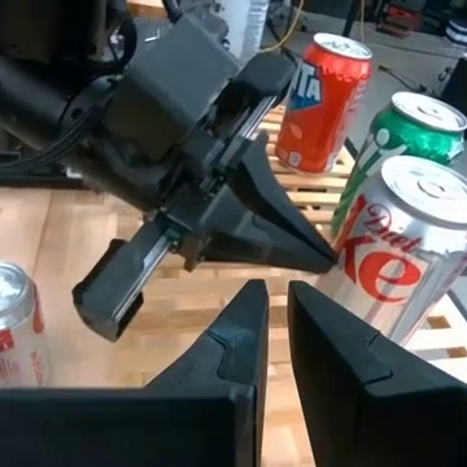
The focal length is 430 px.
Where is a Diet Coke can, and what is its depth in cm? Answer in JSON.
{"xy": [409, 235], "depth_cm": 19.2}
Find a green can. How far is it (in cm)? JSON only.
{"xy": [418, 127], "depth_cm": 27.6}
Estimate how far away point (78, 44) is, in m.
0.194
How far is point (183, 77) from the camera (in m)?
0.171
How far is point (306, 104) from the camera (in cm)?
38.3
